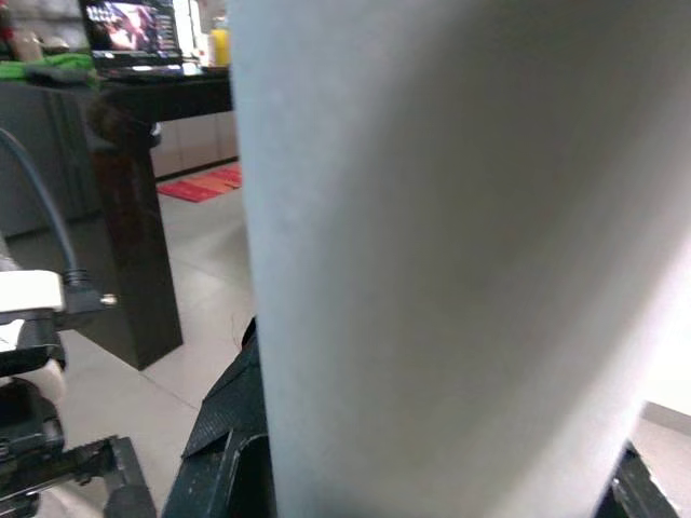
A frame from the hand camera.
quick q: point column 514, row 27 under 1.5 cm from the cam? (Y/N)
Answer:
N
depth of the leg at column 454, row 271
Answer:
4.2 cm
Kindly provide the distance between the leg at column 454, row 271 and point column 636, row 302.
Answer:
2.0 cm
How far from point column 514, row 27 is point column 628, row 492?
Answer:
6.2 cm
Depth estimate for point column 636, row 302, please.
Answer:
4.4 cm
